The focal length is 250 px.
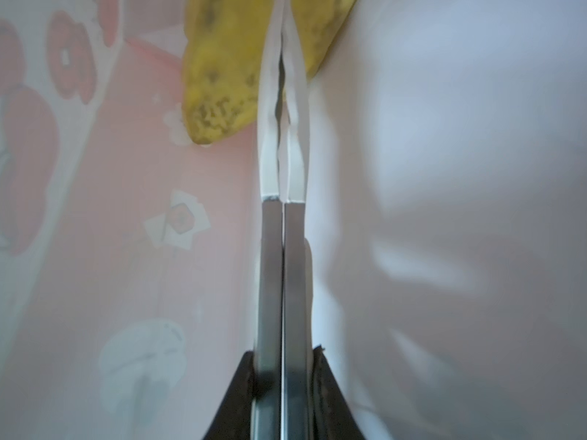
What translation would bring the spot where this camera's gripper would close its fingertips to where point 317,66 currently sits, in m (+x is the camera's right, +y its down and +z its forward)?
(0.020, -0.140, 0.060)

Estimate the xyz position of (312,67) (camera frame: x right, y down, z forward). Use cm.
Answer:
(1.1, -8.7, 15.2)

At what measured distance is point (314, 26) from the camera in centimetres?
13.3

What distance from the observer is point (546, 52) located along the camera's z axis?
0.235 ft

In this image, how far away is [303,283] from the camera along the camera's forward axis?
86mm

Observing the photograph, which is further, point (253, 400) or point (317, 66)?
point (317, 66)

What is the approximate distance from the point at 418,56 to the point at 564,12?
37 millimetres

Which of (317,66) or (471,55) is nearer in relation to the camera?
(471,55)

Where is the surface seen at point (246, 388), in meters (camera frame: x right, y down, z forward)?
(-0.014, 0.047, 0.072)

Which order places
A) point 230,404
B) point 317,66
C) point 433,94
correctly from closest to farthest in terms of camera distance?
point 230,404, point 433,94, point 317,66

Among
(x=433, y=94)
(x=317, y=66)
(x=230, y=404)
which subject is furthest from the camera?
(x=317, y=66)

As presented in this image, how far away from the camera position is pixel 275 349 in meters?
0.080

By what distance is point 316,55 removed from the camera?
14.5cm

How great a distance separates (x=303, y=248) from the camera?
0.288 ft

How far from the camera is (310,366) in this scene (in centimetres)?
8.1

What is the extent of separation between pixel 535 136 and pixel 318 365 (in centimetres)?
9.1

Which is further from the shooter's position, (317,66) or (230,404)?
(317,66)

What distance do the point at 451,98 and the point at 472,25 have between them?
0.020m

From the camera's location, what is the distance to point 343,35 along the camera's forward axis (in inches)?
5.52

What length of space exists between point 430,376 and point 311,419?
2.43 inches

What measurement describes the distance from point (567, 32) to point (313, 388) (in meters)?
0.116

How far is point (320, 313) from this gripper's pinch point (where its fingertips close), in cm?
7.3

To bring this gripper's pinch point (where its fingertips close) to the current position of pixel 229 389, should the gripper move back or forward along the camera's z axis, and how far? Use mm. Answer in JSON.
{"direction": "back", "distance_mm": 21}

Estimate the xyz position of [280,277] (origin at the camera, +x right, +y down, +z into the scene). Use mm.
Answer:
(-5, 18, 85)

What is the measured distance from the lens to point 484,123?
3.22 inches
